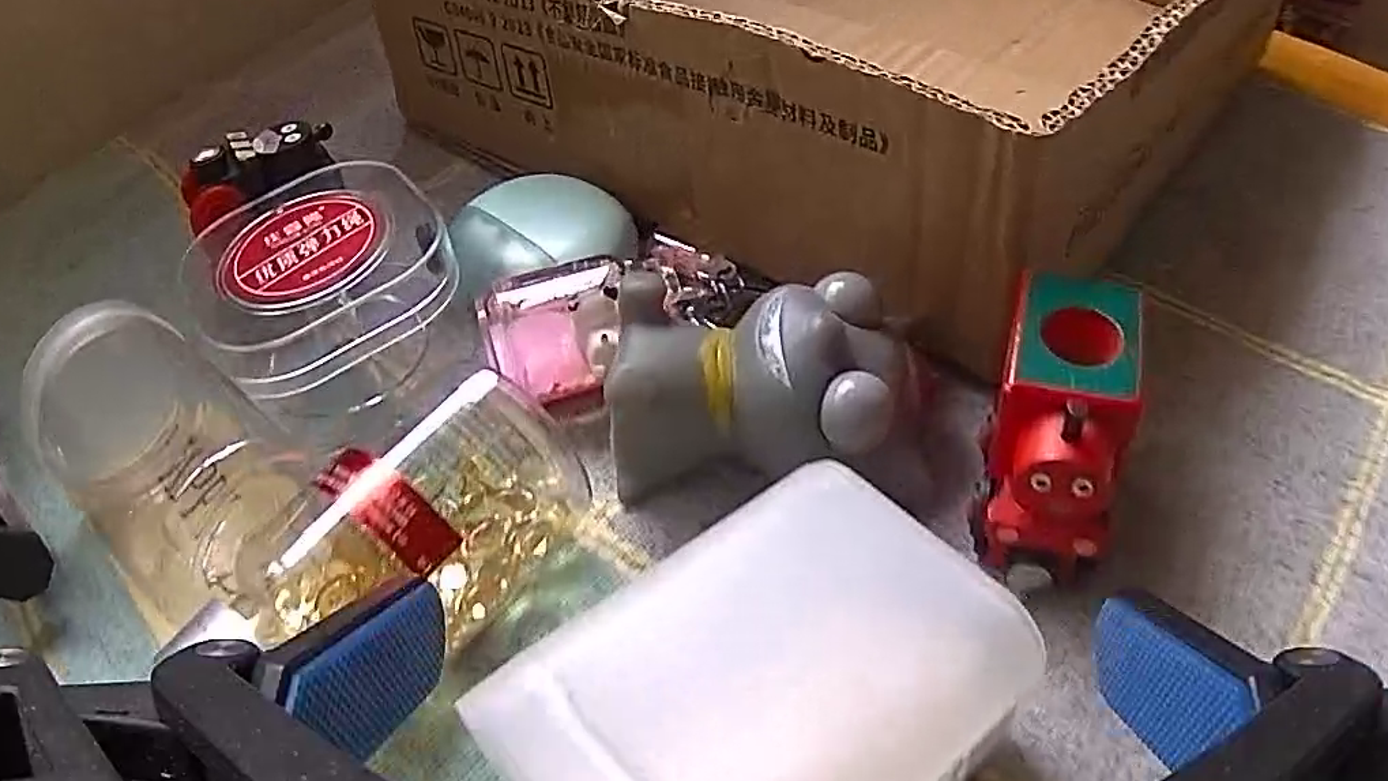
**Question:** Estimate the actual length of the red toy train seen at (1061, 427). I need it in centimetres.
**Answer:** About 6.2 centimetres, I think.

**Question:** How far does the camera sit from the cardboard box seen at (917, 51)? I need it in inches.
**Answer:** Close to 13.9 inches.

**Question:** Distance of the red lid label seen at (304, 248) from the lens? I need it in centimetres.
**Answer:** I'd estimate 25.1 centimetres.

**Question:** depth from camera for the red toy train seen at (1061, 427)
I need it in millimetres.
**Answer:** Roughly 187 millimetres from the viewpoint.

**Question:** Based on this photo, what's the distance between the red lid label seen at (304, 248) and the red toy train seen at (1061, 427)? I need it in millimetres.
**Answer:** Best guess: 196 millimetres.

